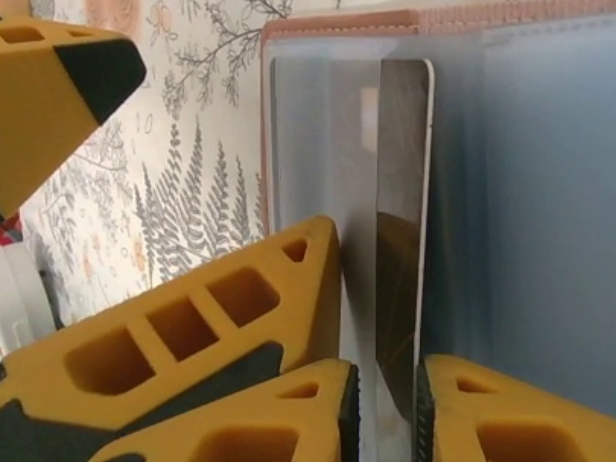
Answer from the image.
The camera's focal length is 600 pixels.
Report the horizontal and vertical correction that brings the gripper in line with the card at (405,187). -> right by 0.3 cm; up by 2.4 cm
So how far away from us is the card at (405,187) in this picture? -> 10.2 cm
